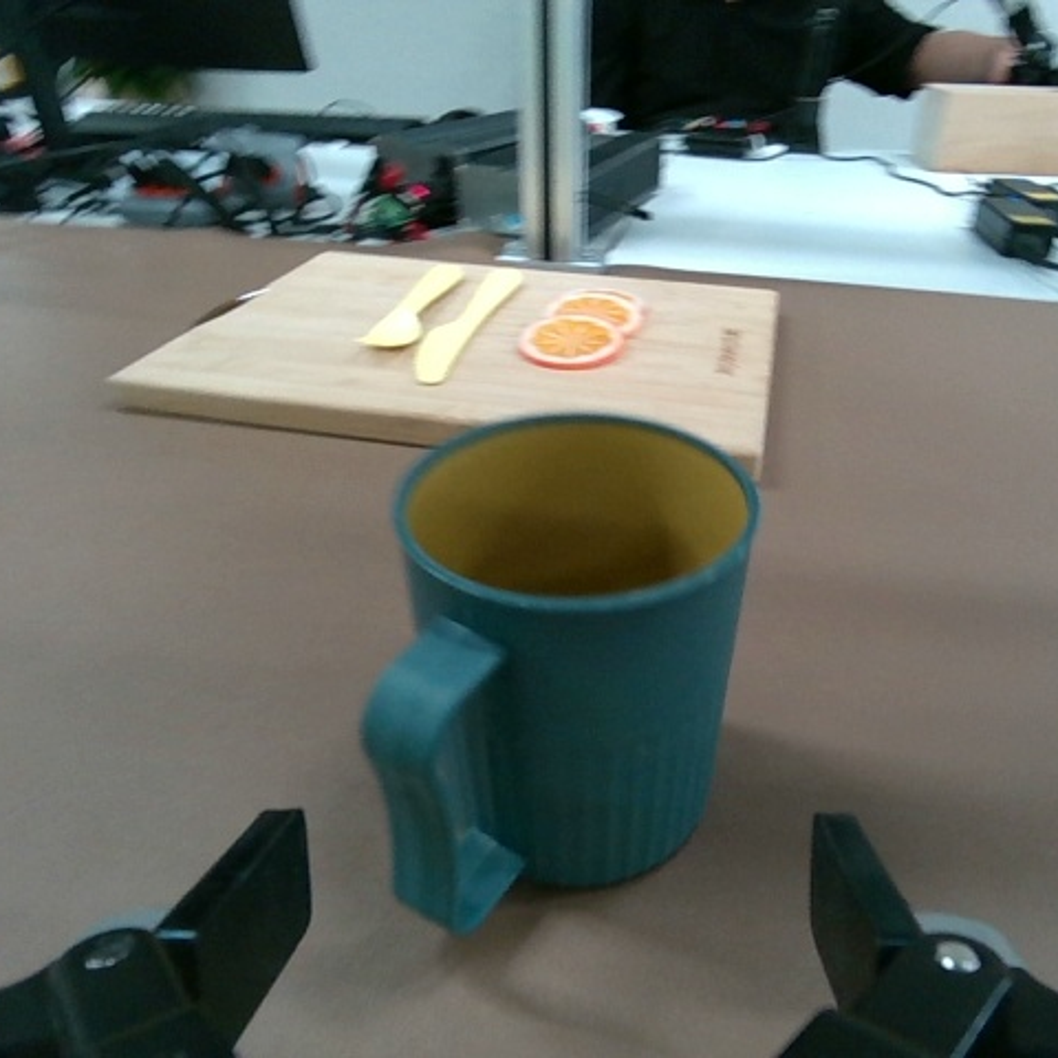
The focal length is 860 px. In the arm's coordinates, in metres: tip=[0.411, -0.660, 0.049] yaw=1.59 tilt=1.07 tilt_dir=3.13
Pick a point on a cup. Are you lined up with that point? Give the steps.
Cup: pixel (563, 673)
Spot straight below the gripper: (558, 1000)
Gap right in the picture ≈ -0.001 m
Gap up in the picture ≈ 0.025 m
Picture right, in the arm's axes = (cos(yaw), sin(yaw)) = (cos(1.59), sin(1.59)) = (-0.019, 1.000)
Picture up, in the arm's axes = (-sin(yaw), cos(yaw)) = (-1.000, -0.019)
Move = gap right * picture right + gap up * picture up = -0.001 * (-0.019, 1.000) + 0.025 * (-1.000, -0.019) = (-0.025, -0.001) m
Target = tip + move = (0.411, -0.660) + (-0.025, -0.001) = (0.386, -0.661) m
Length of the move = sqrt((-0.025)^2 + (-0.001)^2) = 0.025 m
Lined up (within 0.02 m)? 0.025 >= 0.02, so no
